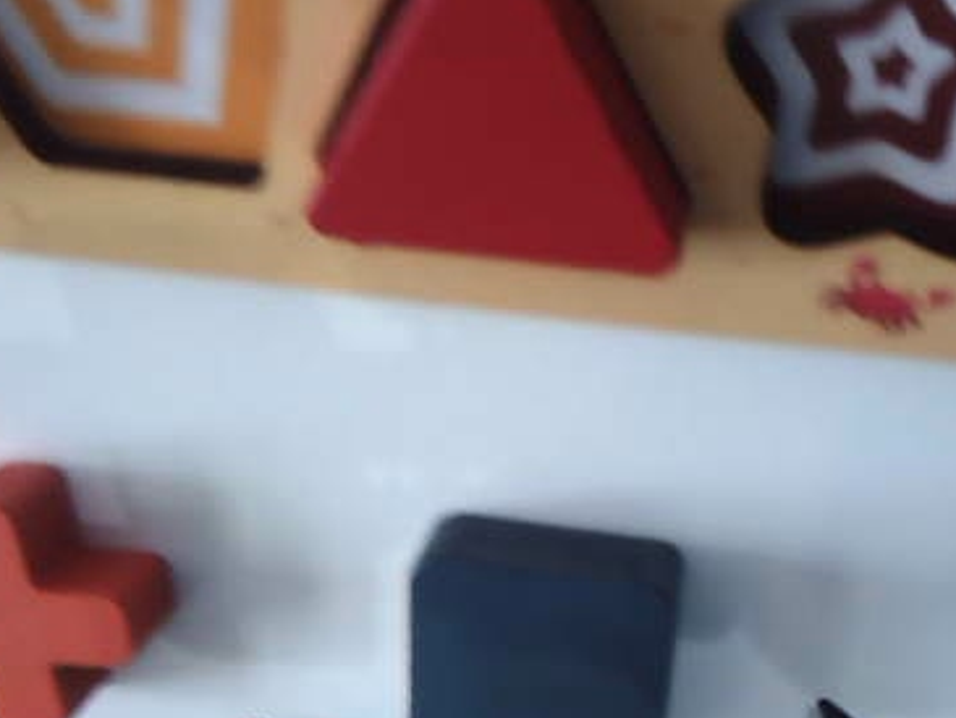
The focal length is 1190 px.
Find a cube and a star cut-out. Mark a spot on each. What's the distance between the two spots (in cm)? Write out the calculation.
Cube: at (543, 659), depth ≈ 14.5 cm
Star cut-out: at (920, 74), depth ≈ 11.0 cm
Gap in the image plane ≈ 6.8 cm
Depth gap = 14.5 - 11.0 = 3.5 cm
Total distance = √(gap in the image plane² + depth gap²) = √(6.8² + 3.5²) = 7.6 cm
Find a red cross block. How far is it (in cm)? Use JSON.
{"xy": [19, 593], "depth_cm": 15.1}
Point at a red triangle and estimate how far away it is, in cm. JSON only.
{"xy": [501, 108], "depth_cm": 10.4}
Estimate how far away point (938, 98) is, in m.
0.111
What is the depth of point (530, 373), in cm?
14.0
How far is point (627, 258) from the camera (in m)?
0.115
